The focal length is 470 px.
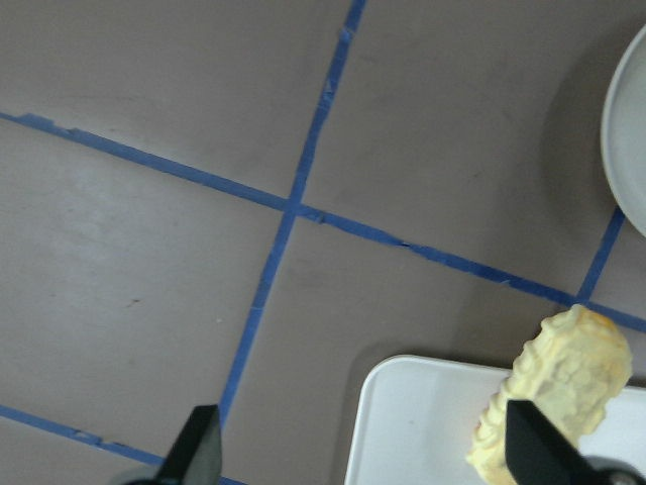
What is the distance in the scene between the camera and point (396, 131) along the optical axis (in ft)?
1.136

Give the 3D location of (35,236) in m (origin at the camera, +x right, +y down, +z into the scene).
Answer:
(-0.225, -0.004, 0.364)

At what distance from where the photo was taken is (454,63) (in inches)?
13.29

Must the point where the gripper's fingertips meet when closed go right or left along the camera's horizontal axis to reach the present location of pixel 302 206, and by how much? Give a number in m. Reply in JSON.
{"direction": "left", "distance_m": 0.029}

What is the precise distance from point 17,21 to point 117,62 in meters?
0.078

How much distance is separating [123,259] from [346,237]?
0.174m

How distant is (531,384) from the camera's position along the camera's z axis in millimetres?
324

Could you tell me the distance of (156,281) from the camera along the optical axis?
368 millimetres

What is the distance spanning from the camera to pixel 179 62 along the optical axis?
0.341 meters

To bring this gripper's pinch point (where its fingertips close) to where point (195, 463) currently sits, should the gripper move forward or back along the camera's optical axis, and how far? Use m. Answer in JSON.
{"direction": "back", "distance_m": 0.042}

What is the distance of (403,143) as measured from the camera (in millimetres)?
347

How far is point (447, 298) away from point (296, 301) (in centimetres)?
11.8

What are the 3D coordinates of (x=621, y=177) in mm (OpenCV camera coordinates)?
(212, -47, 335)

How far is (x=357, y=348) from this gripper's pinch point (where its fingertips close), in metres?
0.215

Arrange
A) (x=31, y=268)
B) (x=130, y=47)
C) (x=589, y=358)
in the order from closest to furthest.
(x=589, y=358) < (x=130, y=47) < (x=31, y=268)

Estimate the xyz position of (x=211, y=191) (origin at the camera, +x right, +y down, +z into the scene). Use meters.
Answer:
(-0.086, -0.039, 0.356)

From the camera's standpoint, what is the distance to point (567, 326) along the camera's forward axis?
12.38 inches

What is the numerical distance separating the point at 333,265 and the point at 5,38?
11.56 inches

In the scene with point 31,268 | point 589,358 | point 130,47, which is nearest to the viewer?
point 589,358

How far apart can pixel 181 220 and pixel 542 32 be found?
0.298m

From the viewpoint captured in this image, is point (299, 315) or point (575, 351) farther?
point (299, 315)

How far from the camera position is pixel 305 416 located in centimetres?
38.4

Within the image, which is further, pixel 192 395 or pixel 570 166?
pixel 192 395

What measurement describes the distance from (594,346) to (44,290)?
0.406 meters

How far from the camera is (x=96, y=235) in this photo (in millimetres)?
363

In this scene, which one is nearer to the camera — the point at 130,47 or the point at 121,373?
the point at 130,47

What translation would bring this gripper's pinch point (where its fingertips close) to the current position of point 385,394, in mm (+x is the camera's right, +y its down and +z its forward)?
(36, 64, 217)
